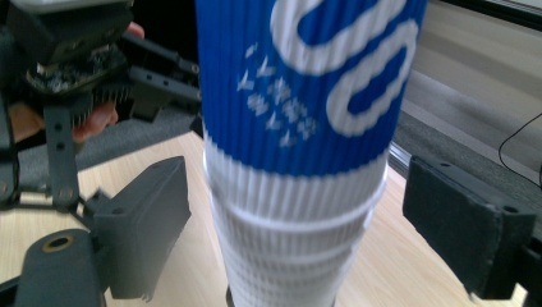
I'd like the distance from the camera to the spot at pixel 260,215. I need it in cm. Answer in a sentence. From the lens, the spot at pixel 260,215 is about 9.2 centimeters away.
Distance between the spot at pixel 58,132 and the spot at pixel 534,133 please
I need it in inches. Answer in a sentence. The 3D distance between the spot at pixel 58,132 and the spot at pixel 534,133 comes to 68.4 inches.
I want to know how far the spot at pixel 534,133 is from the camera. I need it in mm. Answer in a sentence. The distance from the camera to the spot at pixel 534,133 is 1265 millimeters.
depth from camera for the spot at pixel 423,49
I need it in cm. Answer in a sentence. The spot at pixel 423,49 is at a depth of 149.3 centimeters.
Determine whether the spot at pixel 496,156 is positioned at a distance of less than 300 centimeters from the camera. Yes.
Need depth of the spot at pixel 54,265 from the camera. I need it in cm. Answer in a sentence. The spot at pixel 54,265 sits 5.2 centimeters from the camera.
